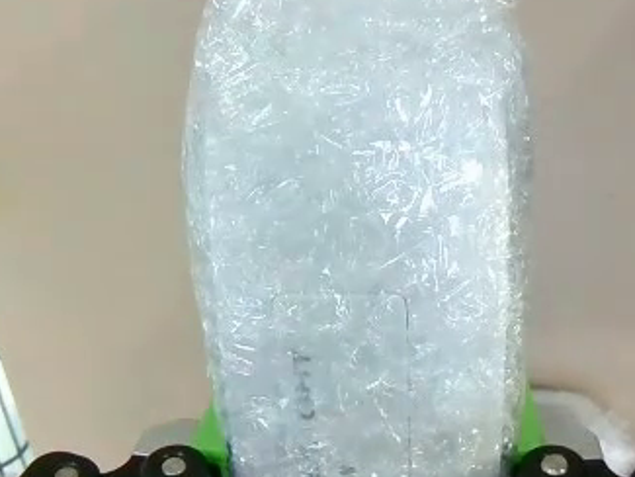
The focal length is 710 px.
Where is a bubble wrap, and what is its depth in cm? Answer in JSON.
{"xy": [358, 149], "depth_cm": 9.3}
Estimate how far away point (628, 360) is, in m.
0.45
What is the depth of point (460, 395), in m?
0.10
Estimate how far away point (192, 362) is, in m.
0.44
